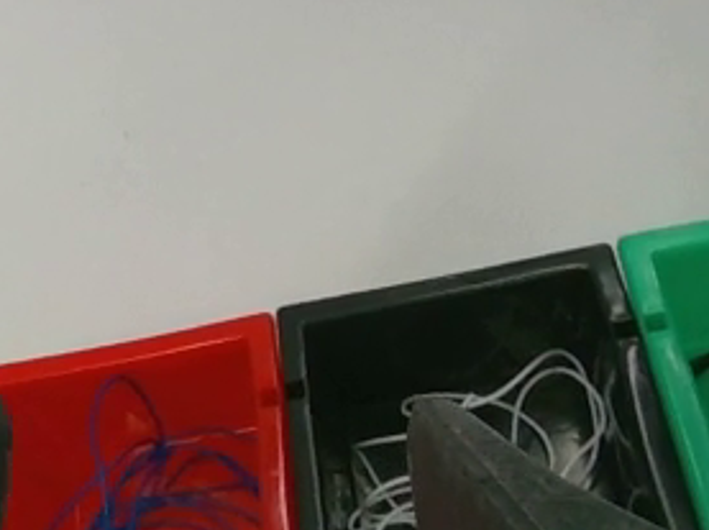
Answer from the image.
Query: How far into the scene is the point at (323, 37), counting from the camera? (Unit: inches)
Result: It's roughly 21.1 in from the lens.
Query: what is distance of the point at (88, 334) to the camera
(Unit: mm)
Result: Somewhere near 463 mm.
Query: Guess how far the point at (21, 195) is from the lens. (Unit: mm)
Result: Depth: 516 mm.
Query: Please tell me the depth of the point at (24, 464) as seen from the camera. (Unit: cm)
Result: Maybe 37.1 cm.
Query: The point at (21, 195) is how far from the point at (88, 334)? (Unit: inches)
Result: 4.0 in or so.
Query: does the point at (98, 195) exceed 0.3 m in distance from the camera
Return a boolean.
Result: true
